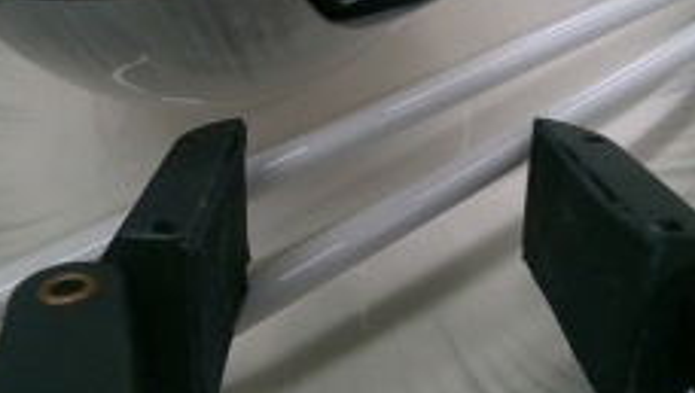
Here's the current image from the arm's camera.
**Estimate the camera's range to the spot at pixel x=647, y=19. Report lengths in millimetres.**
143 millimetres.

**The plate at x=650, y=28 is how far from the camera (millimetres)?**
143 millimetres.

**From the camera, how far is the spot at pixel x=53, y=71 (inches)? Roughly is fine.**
4 inches.

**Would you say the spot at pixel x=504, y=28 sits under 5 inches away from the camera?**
No.

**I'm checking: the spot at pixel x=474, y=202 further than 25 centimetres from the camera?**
No.

